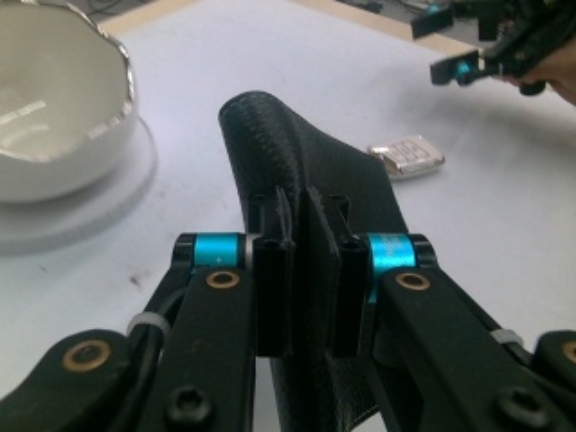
farther one between the spot at pixel 335,236 and the spot at pixel 22,54 ... spot at pixel 22,54
farther one between the spot at pixel 121,378 and the spot at pixel 198,18 ... spot at pixel 198,18
farther one between the spot at pixel 38,144 and the spot at pixel 296,362 ... spot at pixel 38,144
Distance (the spot at pixel 22,54, the spot at pixel 198,18) (centimetres) ... 29.2
the spot at pixel 409,279 camera range (centimetres) ... 7.7
